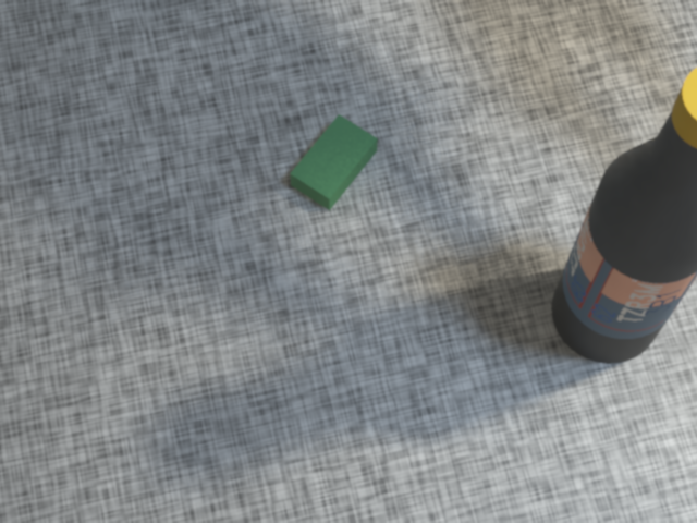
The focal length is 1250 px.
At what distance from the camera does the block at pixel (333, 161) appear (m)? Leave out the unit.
0.705
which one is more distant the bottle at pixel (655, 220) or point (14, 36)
point (14, 36)
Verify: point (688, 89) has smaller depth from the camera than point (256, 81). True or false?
true
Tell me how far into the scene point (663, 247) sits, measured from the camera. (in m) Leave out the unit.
0.540
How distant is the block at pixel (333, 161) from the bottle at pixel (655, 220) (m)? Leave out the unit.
0.226
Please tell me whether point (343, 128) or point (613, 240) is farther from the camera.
point (343, 128)
